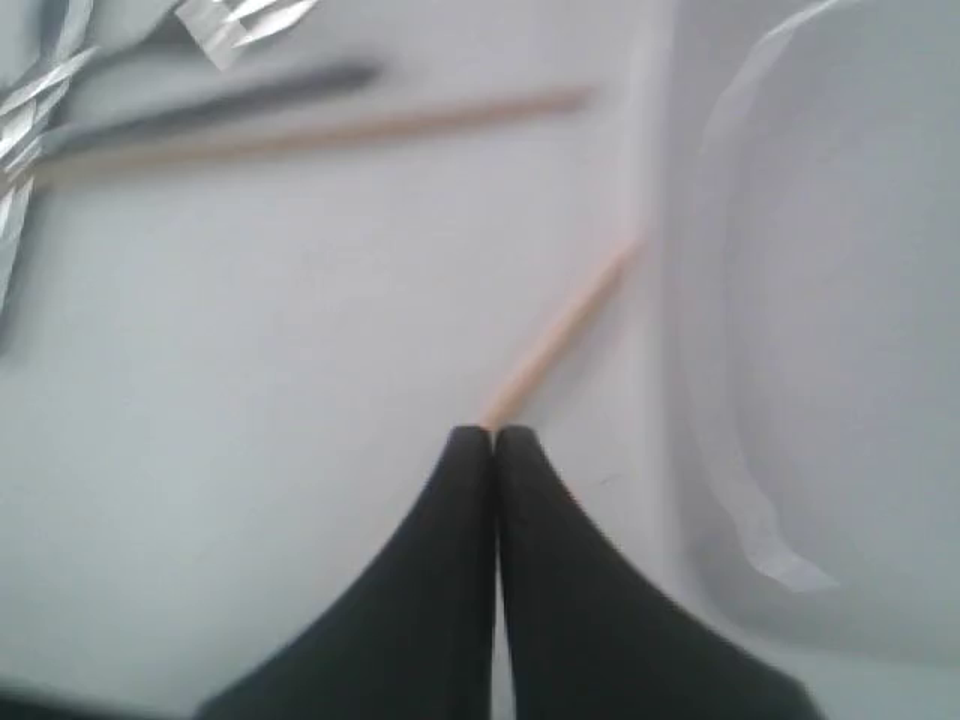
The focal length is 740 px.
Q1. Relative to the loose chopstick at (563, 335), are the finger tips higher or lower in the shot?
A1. Lower.

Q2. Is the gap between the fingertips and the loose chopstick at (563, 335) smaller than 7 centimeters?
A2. No.

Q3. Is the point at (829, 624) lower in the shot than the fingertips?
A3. Yes.

